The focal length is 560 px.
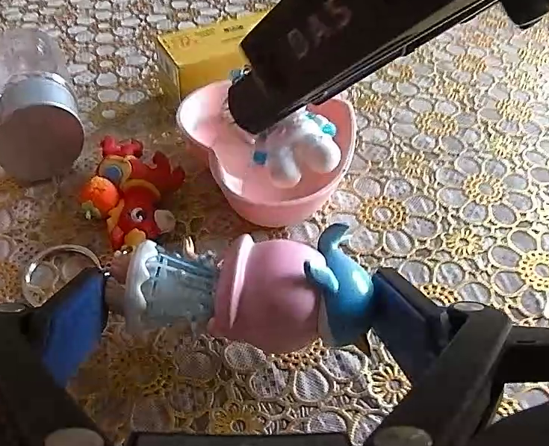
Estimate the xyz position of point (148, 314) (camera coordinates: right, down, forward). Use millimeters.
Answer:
(-32, 24, 142)

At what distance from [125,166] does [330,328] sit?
0.355ft

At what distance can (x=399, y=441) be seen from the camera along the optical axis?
0.209ft

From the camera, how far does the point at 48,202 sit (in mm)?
214

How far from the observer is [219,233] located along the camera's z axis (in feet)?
0.68

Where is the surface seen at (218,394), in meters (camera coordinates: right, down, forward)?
(-0.016, 0.052, 0.163)

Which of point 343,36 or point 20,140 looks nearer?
point 343,36

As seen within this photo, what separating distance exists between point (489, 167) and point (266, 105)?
0.486 feet

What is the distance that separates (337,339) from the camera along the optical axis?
0.458 ft

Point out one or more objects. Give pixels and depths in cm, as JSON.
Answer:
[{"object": "yellow box", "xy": [201, 54], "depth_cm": 23.3}]

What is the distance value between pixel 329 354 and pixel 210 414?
0.136 ft

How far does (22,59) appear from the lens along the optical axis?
239mm

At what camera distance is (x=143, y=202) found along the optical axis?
0.20 m

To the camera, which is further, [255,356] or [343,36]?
[255,356]

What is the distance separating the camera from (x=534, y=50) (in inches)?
12.26

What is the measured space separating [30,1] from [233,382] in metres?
0.31

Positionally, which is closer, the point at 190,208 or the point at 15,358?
the point at 15,358

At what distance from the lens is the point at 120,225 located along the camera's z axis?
0.638 feet
